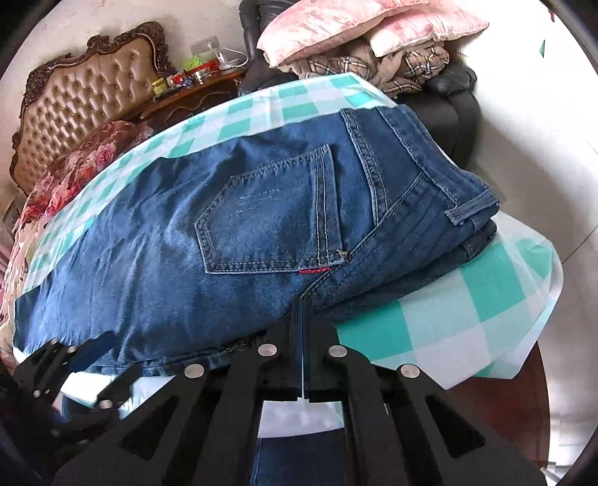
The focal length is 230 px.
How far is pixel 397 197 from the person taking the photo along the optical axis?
163 mm

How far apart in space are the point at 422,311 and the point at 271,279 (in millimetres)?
110

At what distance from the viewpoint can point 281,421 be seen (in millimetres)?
124

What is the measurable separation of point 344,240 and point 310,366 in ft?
0.335

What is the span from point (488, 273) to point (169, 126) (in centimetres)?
130.1

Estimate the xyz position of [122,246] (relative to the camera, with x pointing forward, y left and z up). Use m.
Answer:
(0.229, 0.225, 0.003)

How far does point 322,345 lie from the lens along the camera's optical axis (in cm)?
8.6

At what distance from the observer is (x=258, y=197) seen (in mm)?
209

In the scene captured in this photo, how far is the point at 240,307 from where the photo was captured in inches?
6.11

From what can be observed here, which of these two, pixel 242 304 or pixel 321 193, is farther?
pixel 321 193

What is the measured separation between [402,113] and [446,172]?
9.4cm

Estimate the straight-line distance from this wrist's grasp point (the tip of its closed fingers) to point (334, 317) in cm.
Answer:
3.2

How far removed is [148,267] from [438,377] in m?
0.267

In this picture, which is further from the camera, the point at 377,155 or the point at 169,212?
the point at 169,212

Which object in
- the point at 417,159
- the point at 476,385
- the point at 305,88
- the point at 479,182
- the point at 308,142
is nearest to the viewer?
the point at 476,385

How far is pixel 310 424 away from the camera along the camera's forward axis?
12.0 centimetres

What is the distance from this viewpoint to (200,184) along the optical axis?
23.7cm

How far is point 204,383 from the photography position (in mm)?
62

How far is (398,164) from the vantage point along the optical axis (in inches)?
7.04

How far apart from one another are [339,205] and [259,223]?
0.069 metres

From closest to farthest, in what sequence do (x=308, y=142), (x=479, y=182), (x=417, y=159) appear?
(x=479, y=182) < (x=417, y=159) < (x=308, y=142)

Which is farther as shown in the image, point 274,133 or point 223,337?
point 274,133

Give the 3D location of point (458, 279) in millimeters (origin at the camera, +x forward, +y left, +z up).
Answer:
(145, -121, -24)

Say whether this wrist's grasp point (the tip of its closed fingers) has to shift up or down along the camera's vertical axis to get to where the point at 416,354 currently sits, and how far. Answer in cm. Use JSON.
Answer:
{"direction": "down", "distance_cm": 3.4}

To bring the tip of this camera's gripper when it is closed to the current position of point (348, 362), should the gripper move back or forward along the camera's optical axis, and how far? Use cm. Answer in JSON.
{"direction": "back", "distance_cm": 5.7}

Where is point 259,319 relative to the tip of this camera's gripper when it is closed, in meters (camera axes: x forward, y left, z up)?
(0.019, 0.028, -0.011)

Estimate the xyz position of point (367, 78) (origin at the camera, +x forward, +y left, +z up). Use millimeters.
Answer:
(572, -217, 547)
